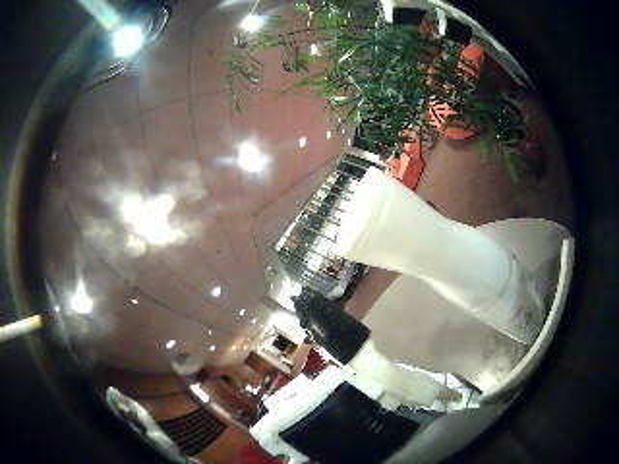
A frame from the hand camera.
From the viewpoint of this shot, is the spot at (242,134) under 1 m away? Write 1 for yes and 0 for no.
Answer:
0
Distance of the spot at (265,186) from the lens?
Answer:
3.28 m
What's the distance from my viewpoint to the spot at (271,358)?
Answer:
4.90 m
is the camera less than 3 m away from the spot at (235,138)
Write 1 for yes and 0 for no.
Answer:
1
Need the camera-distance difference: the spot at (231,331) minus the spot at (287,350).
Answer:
-0.76 m
